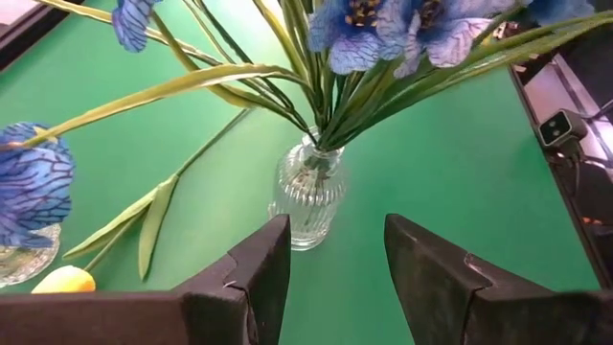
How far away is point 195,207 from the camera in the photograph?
0.304 metres

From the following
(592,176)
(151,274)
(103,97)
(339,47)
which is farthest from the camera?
(592,176)

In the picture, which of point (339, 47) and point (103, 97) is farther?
point (103, 97)

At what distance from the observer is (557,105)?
7.535 ft

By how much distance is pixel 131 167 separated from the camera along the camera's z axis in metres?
0.317

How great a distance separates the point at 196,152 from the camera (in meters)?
0.341

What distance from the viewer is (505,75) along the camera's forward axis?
0.579 metres

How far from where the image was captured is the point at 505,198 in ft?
1.305

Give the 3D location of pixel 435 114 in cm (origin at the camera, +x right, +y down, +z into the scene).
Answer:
(19.1, -9.3, 46.9)

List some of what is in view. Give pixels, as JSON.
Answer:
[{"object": "ribbed glass vase", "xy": [308, 192]}]

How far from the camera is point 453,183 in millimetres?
394

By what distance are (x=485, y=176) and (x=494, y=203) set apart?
42mm

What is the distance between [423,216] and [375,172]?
0.246ft

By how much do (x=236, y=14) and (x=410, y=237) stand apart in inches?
21.25

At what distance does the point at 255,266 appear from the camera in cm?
6.7

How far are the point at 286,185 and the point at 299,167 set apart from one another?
20 mm

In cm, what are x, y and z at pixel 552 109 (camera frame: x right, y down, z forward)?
(178.2, -48.5, 225.3)

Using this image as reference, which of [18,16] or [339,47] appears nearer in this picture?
[339,47]
